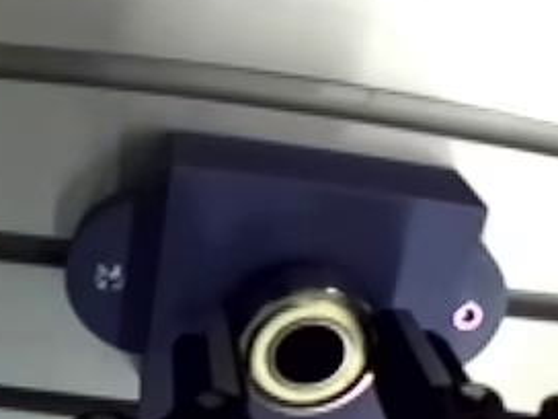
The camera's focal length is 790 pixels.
distance from the housing @ (300,220) to the bearing @ (310,348)? Round it. Write numbers in words. -> Three centimetres
How far off is the bearing @ (310,348) from whoever took this picture? Round it. Write numbers in words. -> Eighteen centimetres
Give the depth of the spot at pixel (316,155) relative to the camera. Round it. Write numbers in words. -> Nineteen centimetres
Could you estimate how far the housing @ (300,220) is from the camera? Round it. Write numbers in words. -> Seventeen centimetres
